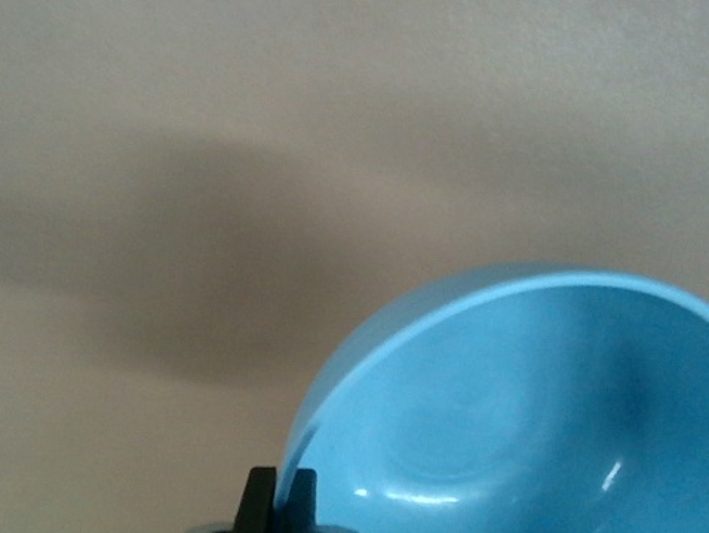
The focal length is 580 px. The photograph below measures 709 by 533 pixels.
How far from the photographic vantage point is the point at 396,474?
0.20m

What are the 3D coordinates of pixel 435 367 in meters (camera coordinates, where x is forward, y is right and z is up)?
(0.183, 0.026, -0.032)

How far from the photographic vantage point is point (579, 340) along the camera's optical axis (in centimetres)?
17.9

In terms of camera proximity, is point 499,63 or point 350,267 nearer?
point 499,63

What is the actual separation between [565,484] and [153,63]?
0.25m

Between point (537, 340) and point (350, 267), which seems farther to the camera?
point (350, 267)

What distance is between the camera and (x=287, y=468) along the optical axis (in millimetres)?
139

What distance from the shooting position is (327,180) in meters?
0.30

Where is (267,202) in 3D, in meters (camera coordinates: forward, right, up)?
(0.297, -0.045, 0.032)

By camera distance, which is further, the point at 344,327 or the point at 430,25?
the point at 344,327

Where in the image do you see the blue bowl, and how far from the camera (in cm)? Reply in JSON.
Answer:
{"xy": [551, 449], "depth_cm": 19.6}

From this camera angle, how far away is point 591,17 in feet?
0.92

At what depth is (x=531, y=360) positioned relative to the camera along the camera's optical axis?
7.29 inches

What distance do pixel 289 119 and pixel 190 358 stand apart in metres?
0.15

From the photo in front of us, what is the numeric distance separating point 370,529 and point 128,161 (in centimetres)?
20.5

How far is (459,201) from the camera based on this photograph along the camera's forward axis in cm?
30.8

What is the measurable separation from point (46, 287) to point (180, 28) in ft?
0.50

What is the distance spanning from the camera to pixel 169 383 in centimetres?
33.1
